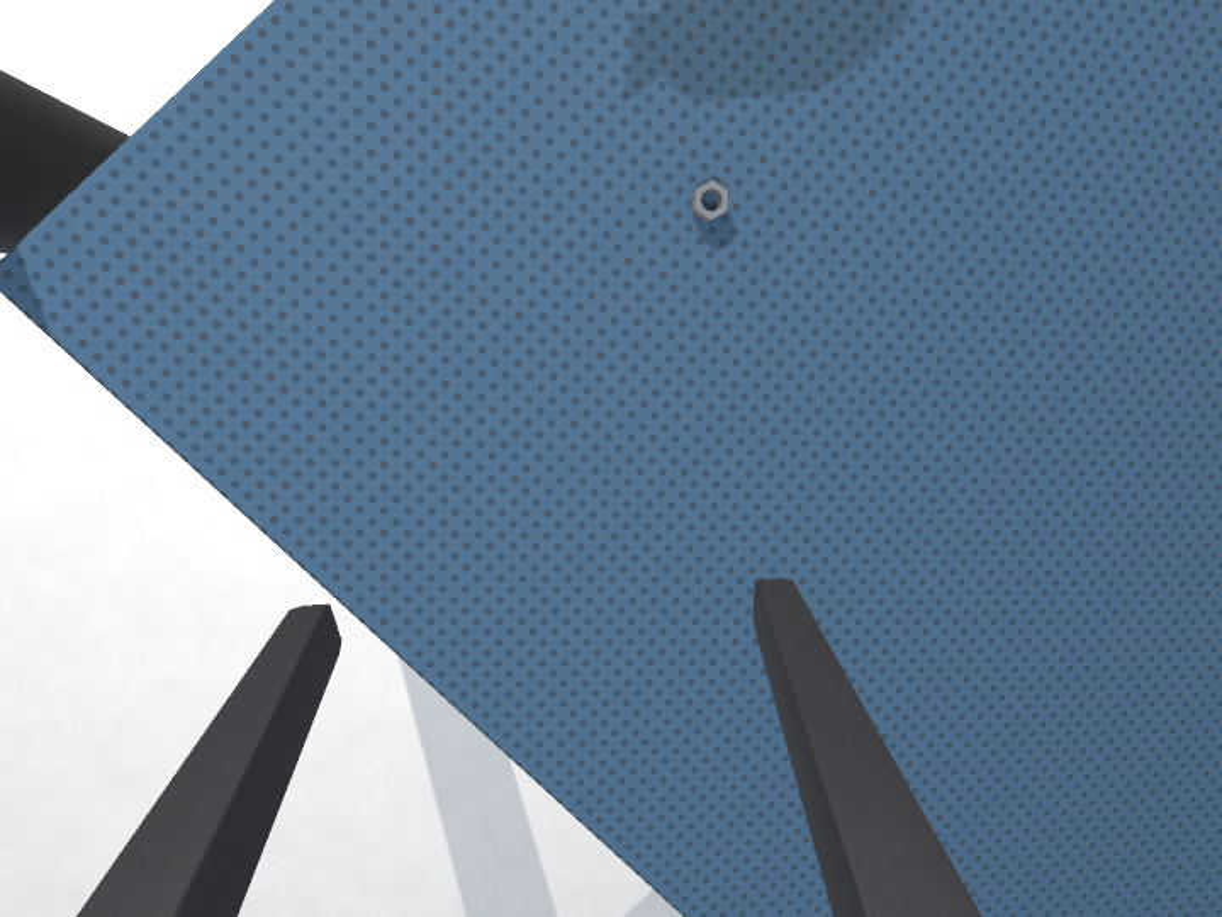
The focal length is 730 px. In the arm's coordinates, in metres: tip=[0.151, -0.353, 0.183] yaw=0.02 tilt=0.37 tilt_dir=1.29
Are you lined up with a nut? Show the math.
Nut: at (717, 194)
Spot straight below the gripper: (526, 407)
Error right in the image ≈ 0.101 m
Error up in the image ≈ 0.098 m
Image right, in the arm's axes = (cos(yaw), sin(yaw)) = (cos(0.02), sin(0.02)) = (1.000, 0.020)
Image up, in the arm's axes = (-sin(yaw), cos(yaw)) = (-0.020, 1.000)
Move = error right * image right + error up * image up = 0.101 * (1.000, 0.020) + 0.098 * (-0.020, 1.000) = (0.099, 0.100) m
Target = tip + move = (0.151, -0.353) + (0.099, 0.100) = (0.250, -0.253) m
Distance to move = sqrt(0.099^2 + 0.100^2) = 0.141 m
Lined up (within 0.02 m)? 0.141 >= 0.02, so no
